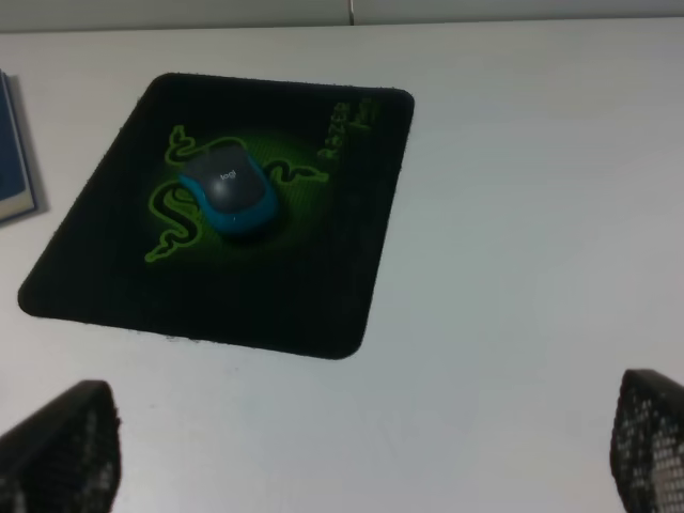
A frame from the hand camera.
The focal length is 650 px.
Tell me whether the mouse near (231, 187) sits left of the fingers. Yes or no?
yes
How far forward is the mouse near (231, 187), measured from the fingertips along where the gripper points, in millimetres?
351 millimetres
